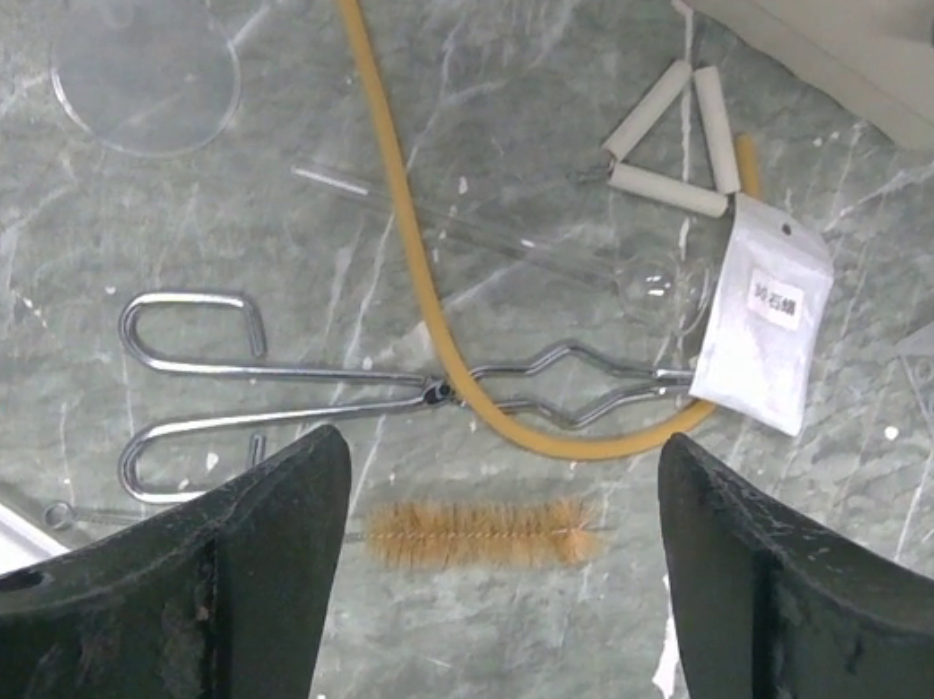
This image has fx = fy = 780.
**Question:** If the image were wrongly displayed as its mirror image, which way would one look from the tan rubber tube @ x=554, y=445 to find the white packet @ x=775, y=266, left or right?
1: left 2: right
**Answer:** 1

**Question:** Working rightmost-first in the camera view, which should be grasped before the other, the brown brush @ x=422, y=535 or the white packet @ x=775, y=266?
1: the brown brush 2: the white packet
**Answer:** 2

